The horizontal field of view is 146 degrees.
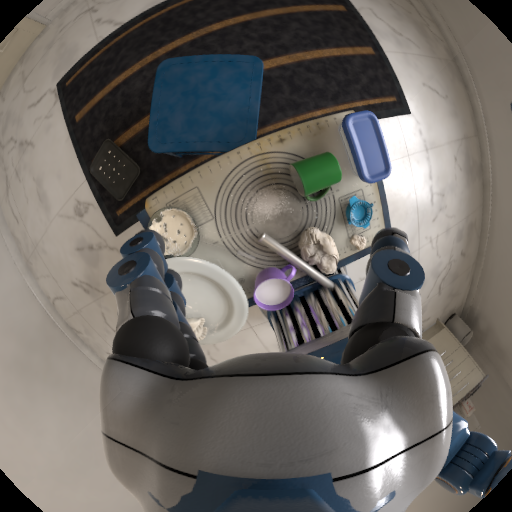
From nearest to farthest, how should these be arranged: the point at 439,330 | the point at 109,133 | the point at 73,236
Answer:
the point at 109,133
the point at 73,236
the point at 439,330

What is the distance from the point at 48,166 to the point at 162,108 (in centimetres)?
101.8

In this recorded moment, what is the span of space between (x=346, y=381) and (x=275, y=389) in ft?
0.048

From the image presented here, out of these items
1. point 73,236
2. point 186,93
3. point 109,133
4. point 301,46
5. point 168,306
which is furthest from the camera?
point 73,236

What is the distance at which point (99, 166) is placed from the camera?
2.365 ft

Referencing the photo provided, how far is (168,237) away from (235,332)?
31.3 cm

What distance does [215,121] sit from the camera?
46.9cm

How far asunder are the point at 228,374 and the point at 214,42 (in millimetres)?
1114

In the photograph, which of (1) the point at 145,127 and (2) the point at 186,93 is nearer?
(2) the point at 186,93

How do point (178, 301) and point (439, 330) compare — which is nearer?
point (178, 301)

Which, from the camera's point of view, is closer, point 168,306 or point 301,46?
point 168,306

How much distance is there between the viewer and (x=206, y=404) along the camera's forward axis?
0.027 m

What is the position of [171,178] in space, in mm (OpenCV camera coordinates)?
(-379, -348, 799)

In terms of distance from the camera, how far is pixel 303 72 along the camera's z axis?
0.612 meters

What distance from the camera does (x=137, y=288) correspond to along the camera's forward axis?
6.1cm

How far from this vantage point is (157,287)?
0.219 ft

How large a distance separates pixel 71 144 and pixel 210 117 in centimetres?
92.6

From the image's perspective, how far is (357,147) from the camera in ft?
1.162

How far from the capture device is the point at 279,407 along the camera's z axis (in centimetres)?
2.5

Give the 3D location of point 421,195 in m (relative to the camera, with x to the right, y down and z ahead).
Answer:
(1.003, -0.367, 0.885)

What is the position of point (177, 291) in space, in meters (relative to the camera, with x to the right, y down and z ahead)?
(-0.047, 0.021, 0.113)

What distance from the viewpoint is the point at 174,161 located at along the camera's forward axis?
768 millimetres

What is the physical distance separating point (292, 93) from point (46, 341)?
237.7cm
